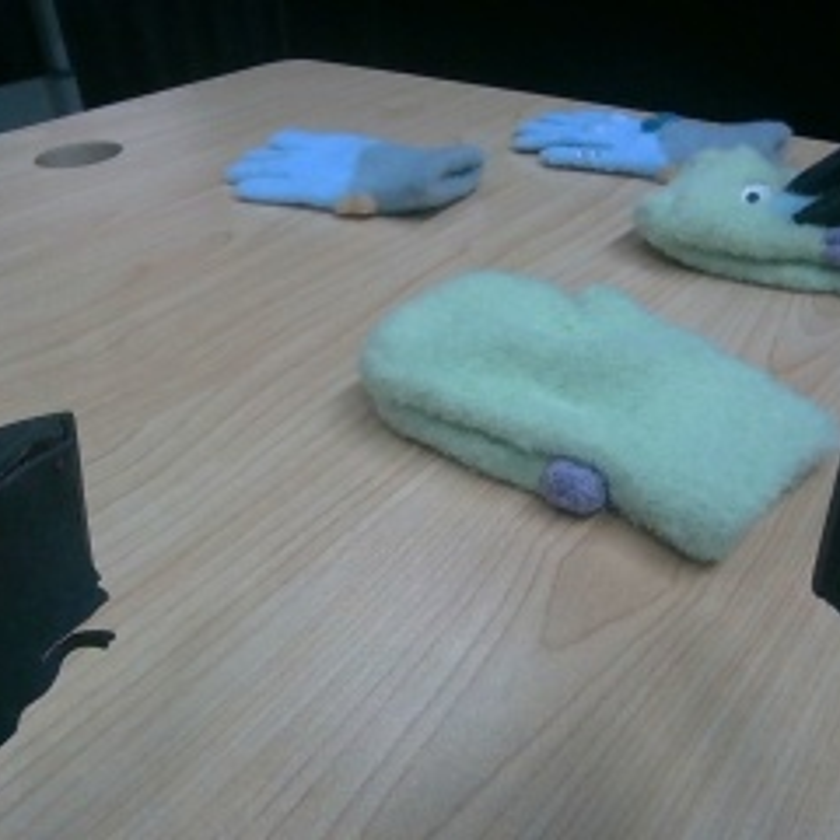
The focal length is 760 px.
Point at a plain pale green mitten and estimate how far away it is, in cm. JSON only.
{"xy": [568, 393], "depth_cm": 19.3}
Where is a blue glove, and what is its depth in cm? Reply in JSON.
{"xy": [341, 173], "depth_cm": 36.4}
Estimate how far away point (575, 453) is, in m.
0.18
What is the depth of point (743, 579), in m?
0.17
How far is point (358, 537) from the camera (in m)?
0.18
